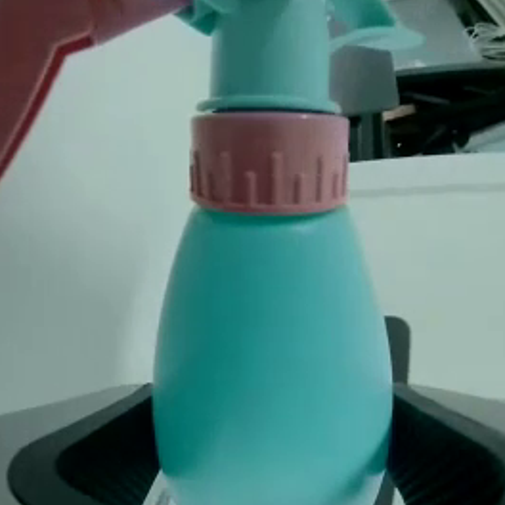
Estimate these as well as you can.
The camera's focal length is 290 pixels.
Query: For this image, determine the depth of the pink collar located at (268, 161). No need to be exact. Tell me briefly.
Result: I'd say 6 centimeters.
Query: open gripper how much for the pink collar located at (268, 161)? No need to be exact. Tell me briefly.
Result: My estimate is 2 centimeters.
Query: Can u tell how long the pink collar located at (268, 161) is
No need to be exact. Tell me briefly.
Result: 4 centimeters, roughly.
